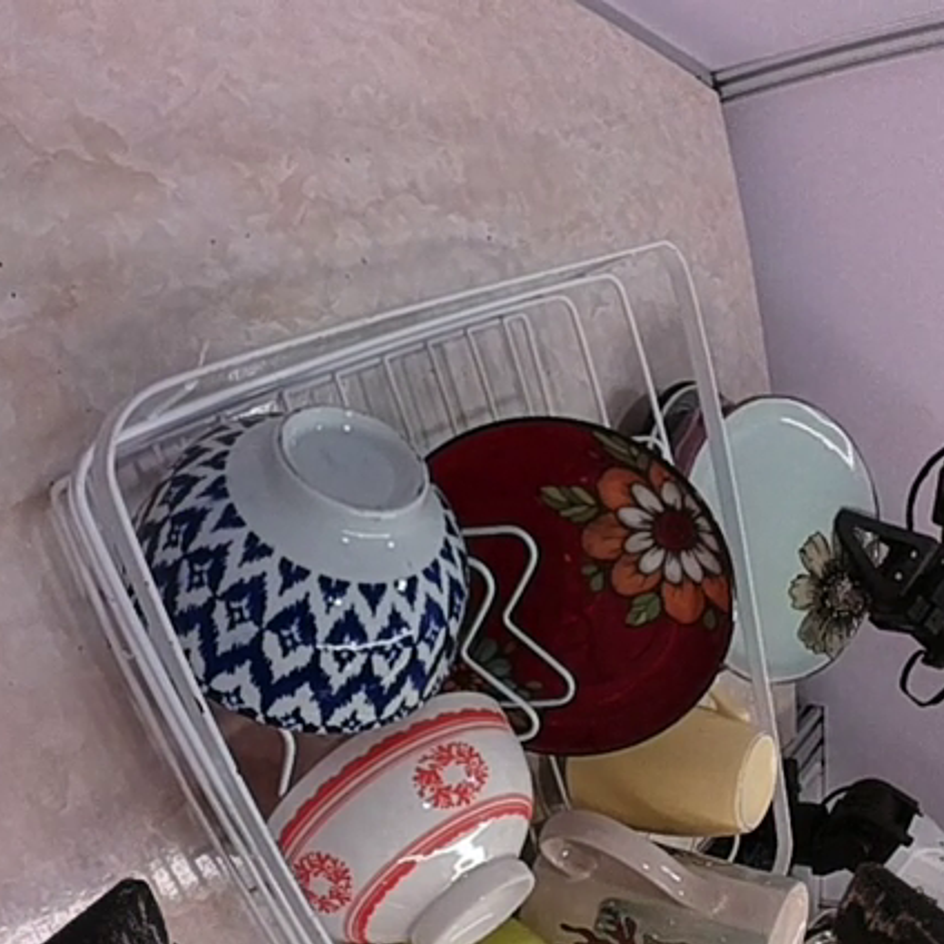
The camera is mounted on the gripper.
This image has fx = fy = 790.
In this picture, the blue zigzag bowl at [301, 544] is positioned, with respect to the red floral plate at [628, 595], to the left.
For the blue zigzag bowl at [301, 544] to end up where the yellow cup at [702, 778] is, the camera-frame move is 16.1 centimeters right, 12.5 centimeters down and 18.7 centimeters forward.
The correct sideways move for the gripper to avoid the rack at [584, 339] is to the left.
